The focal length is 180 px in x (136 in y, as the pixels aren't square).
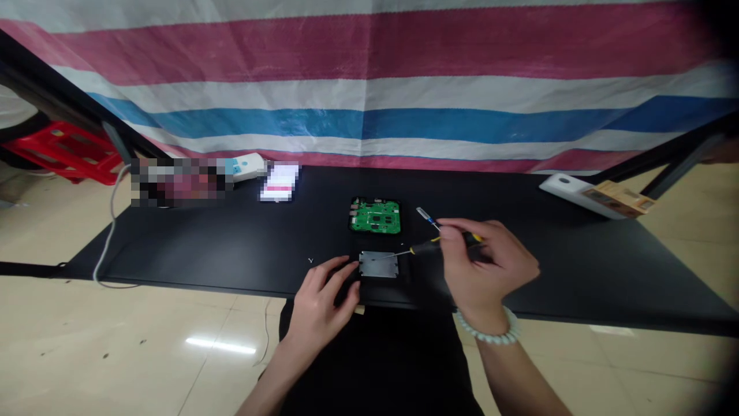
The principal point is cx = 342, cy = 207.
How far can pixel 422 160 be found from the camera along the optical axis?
43.8 centimetres

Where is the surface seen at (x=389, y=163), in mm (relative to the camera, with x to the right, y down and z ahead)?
(119, -149, 459)

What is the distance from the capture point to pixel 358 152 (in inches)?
16.85

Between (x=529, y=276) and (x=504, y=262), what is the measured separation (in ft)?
0.073

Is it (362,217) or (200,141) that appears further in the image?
(200,141)

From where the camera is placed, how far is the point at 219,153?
19.02 inches

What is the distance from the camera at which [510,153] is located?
39.1 centimetres

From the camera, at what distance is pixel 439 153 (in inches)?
15.95

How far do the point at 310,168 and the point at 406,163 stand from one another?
25.1cm

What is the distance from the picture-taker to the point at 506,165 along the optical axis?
42.8 centimetres

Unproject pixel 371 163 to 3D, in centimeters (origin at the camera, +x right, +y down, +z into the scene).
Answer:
(7.6, -15.0, 47.0)

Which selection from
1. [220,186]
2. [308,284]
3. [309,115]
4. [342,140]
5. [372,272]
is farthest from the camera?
[220,186]

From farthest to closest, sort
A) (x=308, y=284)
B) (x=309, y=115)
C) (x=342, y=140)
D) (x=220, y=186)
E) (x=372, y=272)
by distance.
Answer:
(x=220, y=186) > (x=342, y=140) > (x=309, y=115) > (x=372, y=272) > (x=308, y=284)

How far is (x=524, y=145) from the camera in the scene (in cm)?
37.0

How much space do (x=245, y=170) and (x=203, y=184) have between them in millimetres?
105

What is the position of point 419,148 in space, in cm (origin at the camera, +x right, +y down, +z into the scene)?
(17.3, -17.4, 40.2)

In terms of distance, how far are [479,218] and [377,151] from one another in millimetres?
318

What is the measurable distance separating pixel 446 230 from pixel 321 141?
1.200ft

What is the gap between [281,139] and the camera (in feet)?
1.389

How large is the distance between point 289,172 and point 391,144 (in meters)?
0.273

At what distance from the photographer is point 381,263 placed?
308mm

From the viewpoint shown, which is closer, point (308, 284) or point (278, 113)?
point (308, 284)

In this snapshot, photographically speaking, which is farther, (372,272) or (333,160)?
(333,160)
